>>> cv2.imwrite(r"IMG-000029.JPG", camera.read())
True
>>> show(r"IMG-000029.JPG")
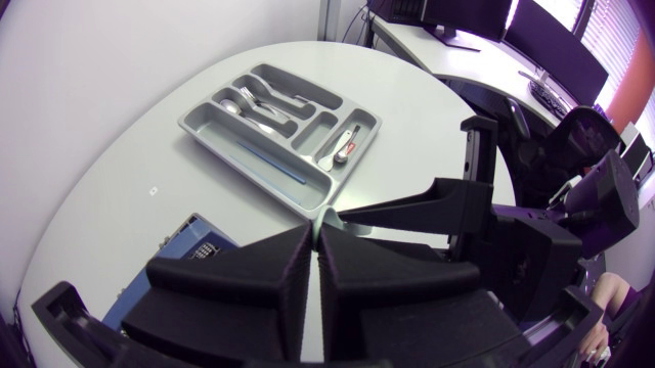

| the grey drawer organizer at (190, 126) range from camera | 453 millimeters |
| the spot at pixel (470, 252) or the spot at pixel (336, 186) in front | the spot at pixel (470, 252) |
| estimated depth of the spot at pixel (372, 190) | 427 millimeters |
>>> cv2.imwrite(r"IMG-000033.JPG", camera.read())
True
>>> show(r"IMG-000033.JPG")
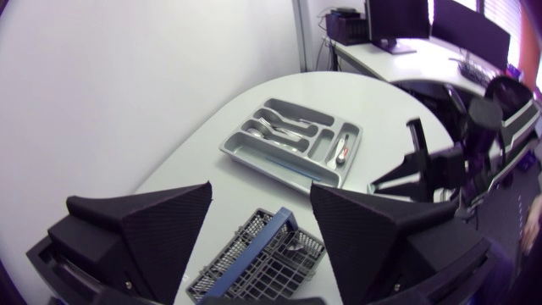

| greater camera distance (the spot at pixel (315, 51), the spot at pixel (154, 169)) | the spot at pixel (315, 51) |
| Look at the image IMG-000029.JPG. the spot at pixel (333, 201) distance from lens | 406 millimeters |
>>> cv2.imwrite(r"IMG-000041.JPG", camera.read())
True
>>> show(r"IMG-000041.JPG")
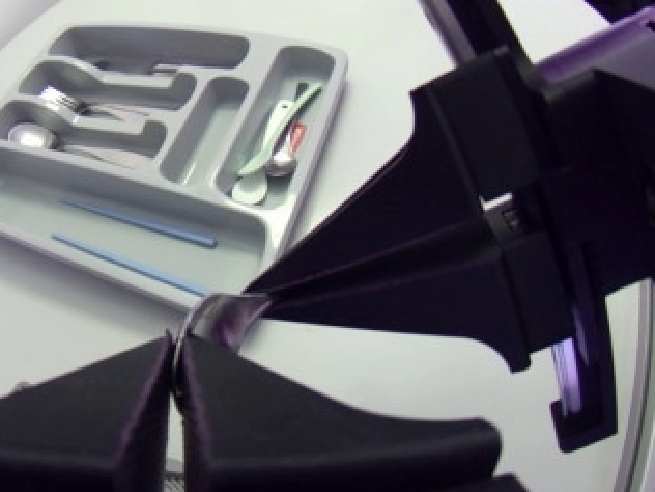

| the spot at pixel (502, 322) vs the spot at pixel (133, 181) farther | the spot at pixel (133, 181) |
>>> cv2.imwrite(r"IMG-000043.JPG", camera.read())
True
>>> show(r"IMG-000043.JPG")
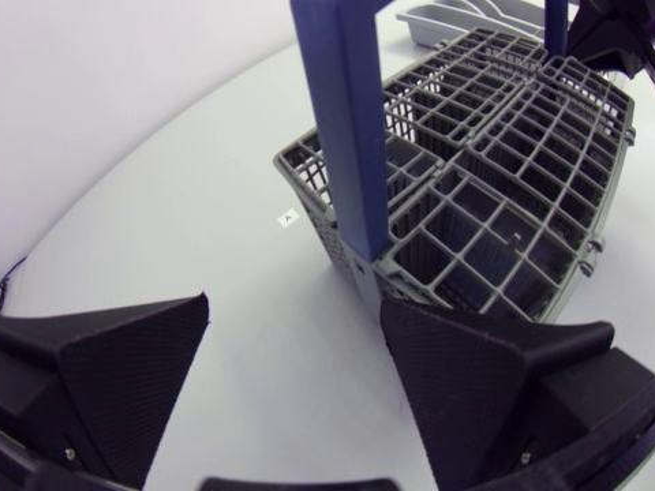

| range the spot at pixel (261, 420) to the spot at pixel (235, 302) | 105 millimeters |
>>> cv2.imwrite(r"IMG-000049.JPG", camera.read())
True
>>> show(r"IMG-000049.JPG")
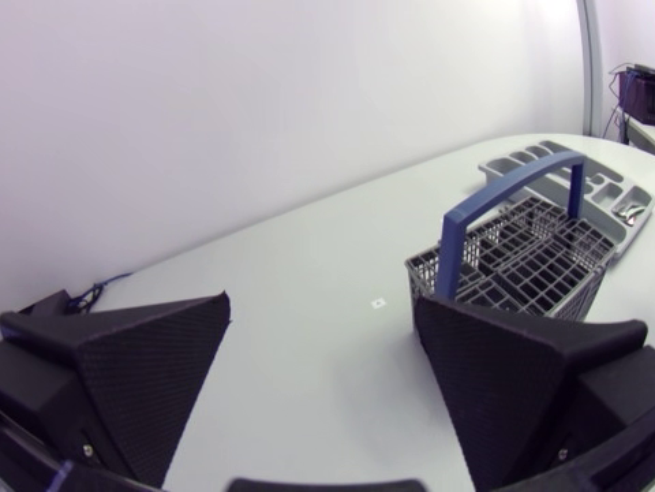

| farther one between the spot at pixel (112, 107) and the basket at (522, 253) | the spot at pixel (112, 107) |
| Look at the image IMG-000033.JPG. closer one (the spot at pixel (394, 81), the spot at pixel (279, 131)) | the spot at pixel (279, 131) |
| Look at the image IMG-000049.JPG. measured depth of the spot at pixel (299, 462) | 270 millimeters |
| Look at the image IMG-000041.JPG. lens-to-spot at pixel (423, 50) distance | 475 millimeters |
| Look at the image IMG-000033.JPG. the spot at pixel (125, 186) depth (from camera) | 533 millimeters |
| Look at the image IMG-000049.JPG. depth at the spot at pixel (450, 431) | 262 millimeters |
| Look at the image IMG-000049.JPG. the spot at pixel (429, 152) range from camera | 803 millimeters |
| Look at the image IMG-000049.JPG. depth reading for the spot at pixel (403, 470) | 241 millimeters |
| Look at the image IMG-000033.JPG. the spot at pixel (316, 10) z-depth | 1210 millimeters |
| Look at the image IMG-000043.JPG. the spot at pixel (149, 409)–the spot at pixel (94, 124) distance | 553 millimeters |
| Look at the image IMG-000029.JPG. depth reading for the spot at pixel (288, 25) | 892 millimeters |
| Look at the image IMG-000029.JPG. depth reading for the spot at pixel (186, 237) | 146 millimeters |
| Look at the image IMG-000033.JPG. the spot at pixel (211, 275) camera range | 257 millimeters |
